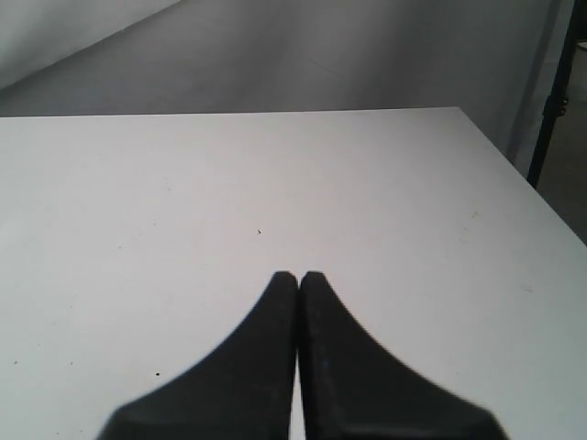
Work out how far pixel (538, 183) is from the camera's viewpoint. In m, please.
The estimated depth of pixel (538, 183) from the camera is 0.909 m.
Taking 1.4 m as the threshold, is the dark stand pole located at (554, 92) beyond it from the camera?
No.
How far is pixel (45, 80) from me, looking through this camera in m?
Looking through the camera, pixel (45, 80) is about 0.834 m away.
